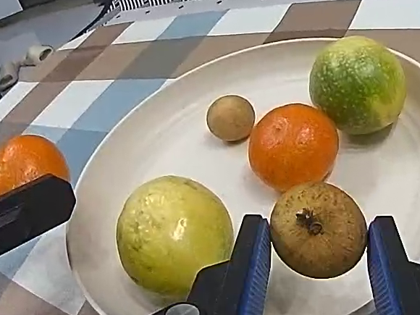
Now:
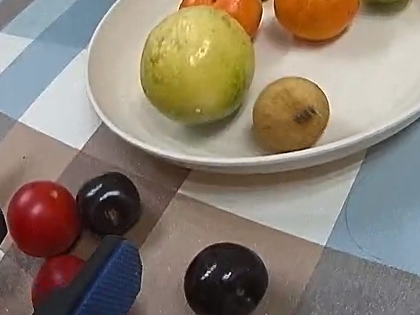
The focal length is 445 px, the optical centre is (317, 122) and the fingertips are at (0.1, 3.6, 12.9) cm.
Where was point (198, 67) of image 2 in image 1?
[183, 240]
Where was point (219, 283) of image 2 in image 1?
out of view
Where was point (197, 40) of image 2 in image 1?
[174, 215]
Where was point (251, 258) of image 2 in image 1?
out of view
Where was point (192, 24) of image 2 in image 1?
[165, 199]
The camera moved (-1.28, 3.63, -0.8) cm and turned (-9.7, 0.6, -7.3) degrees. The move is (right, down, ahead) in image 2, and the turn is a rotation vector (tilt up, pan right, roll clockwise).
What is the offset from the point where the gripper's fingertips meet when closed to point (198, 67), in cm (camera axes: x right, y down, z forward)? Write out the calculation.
Same point in image 1: (183, 240)
Lens distortion: too large to triangulate
Estimated depth ≈ 17.0 cm
Right of the camera ≈ -4.7 cm
Down from the camera ≈ -2.2 cm
Offset = (right, down, depth) - fingertips = (-4.7, -2.2, 17.0) - (0.1, 3.6, 12.9) = (-4.8, -5.8, 4.1) cm
Is that point where the fingertips would close? no
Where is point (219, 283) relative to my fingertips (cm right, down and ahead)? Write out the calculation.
Same point in image 1: out of view, so can't triangulate
Estimated depth ≈ 13.2 cm
Right of the camera ≈ -3.1 cm
Down from the camera ≈ 5.1 cm
Offset = (right, down, depth) - fingertips = (-3.1, 5.1, 13.2) - (0.1, 3.6, 12.9) = (-3.2, 1.5, 0.3) cm
Is that point where the fingertips would close? maybe
